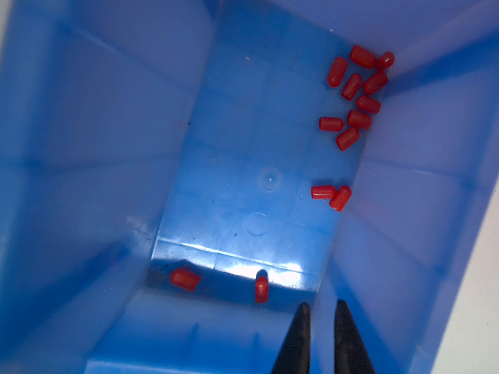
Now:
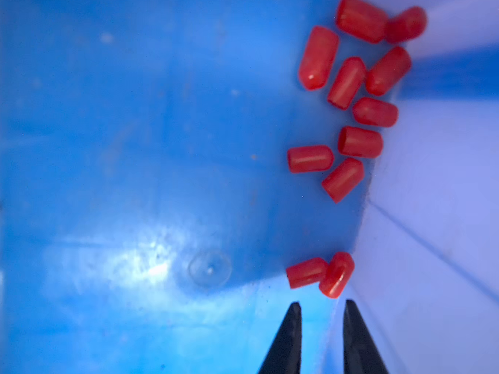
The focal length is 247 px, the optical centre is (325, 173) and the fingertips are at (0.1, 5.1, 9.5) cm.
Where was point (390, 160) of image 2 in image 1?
[375, 131]
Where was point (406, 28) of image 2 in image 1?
[384, 62]
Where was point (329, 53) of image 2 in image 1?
[343, 70]
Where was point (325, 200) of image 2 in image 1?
[336, 151]
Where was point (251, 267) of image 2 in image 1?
[292, 184]
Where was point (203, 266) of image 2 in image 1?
[267, 177]
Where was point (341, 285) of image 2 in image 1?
[343, 203]
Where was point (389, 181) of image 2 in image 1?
[375, 142]
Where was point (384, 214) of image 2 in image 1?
[371, 160]
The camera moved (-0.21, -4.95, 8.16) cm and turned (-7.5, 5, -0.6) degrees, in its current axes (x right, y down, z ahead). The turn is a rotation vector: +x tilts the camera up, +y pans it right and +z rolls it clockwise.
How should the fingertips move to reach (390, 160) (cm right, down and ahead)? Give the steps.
In image 1: (375, 131)
Lens distortion: small
Corrected for the turn = (375, 131) rotated by (7.5, -5, 0.6) degrees = (355, 98)
Disparity in y = 98 - 160 = -62 px
Pixels from centre = 98 - 173 = -75 px
Depth = (focal length * move down - pixels from centre * move ahead) / disparity = (247 * (-4.95) - (-75) * 8.16) / (-62) = (-1222.65 - (-612)) / (-62) = -610.65 / (-62) = 9.8 cm
Right of the camera = (x - centre x) * depth / focal length = (390 - 325) * 9.8 / 247 = 2.6 cm
Down from the camera = (y - centre y) * depth / focal length = (160 - 173) * 9.8 / 247 = -0.5 cm
Offset = (right, down, depth) - fingertips = (2.6, -0.5, 9.8) - (0.1, 5.1, 9.5) = (2.5, -5.6, 0.3) cm
Between the fingers? no
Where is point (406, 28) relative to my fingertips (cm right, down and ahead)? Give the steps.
In image 1: (384, 62)
Lens distortion: small
Corrected for the turn = (384, 62) rotated by (7.5, -5, 0.6) degrees = (366, 23)
Disparity in x = 366 - 406 = -40 px
Pixels from centre = 366 - 325 = 41 px
Depth = (focal length * move right - pixels from centre * move ahead) / disparity = (247 * (-0.21) - 41 * 8.16) / (-40) = (-51.87 - 334.56) / (-40) = -386.43 / (-40) = 9.7 cm
Right of the camera: about 3.2 cm
Down from the camera: about -5.3 cm
Offset = (right, down, depth) - fingertips = (3.2, -5.3, 9.7) - (0.1, 5.1, 9.5) = (3.1, -10.4, 0.2) cm
Between the fingers? no
